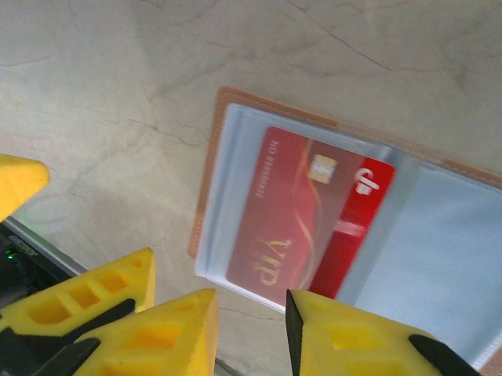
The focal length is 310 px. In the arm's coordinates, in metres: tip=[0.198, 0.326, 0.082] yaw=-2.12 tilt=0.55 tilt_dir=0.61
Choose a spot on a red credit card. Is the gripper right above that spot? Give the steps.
Red credit card: pixel (316, 191)
Where the gripper would land: (311, 239)
Gap right in the image ≈ 0.001 m
Gap up in the image ≈ 0.023 m
Image right, in the arm's axes = (cos(yaw), sin(yaw)) = (cos(-2.12), sin(-2.12)) = (-0.522, -0.853)
Image up, in the arm's axes = (-sin(yaw), cos(yaw)) = (0.853, -0.522)
Move = gap right × image right + gap up × image up = 0.001 × (-0.522, -0.853) + 0.023 × (0.853, -0.522) = (0.019, -0.013) m
Goal = tip + move = (0.198, 0.326) + (0.019, -0.013) = (0.217, 0.313) m
Length of the move = √(0.019² + (-0.013)²) = 0.023 m
Lined up (within 0.02 m)? 0.023 ≥ 0.02, so no
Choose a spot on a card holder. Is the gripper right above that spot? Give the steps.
Card holder: pixel (424, 270)
Where the gripper would land: (311, 239)
Gap right in the image ≈ 0.045 m
Gap up in the image ≈ -0.006 m
Image right, in the arm's axes = (cos(yaw), sin(yaw)) = (cos(-2.12), sin(-2.12)) = (-0.522, -0.853)
Image up, in the arm's axes = (-sin(yaw), cos(yaw)) = (0.853, -0.522)
Move = gap right × image right + gap up × image up = 0.045 × (-0.522, -0.853) + (-0.006) × (0.853, -0.522) = (-0.029, -0.035) m
Goal = tip + move = (0.198, 0.326) + (-0.029, -0.035) = (0.169, 0.291) m
Length of the move = √((-0.029)² + (-0.035)²) = 0.045 m
Lined up (within 0.02 m)? 0.045 ≥ 0.02, so no
